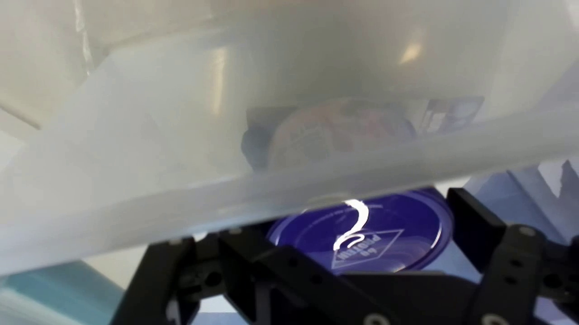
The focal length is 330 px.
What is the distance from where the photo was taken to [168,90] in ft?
0.626

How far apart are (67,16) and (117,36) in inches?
0.89

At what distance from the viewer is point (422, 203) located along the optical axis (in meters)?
0.137

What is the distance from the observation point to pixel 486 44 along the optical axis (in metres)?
0.189

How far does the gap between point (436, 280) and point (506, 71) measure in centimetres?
16.8

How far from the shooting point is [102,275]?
14.3 centimetres

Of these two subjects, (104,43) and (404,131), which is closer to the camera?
(104,43)

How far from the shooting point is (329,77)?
19.3 cm

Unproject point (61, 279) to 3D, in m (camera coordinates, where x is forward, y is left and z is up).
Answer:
(0.122, 0.085, -0.043)

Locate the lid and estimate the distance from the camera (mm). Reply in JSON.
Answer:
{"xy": [375, 230], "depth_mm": 147}

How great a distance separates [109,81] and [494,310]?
20.0 cm

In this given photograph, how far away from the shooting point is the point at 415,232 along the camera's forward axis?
147mm

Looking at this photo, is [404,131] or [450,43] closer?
[450,43]

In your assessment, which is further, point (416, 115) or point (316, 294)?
point (416, 115)

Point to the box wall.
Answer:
(181, 203)

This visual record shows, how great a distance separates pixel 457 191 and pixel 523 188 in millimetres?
88

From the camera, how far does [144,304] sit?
8.1 centimetres

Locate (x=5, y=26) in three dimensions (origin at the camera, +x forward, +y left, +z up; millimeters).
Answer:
(161, 138, 66)

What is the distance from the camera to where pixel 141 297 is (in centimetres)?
8.4
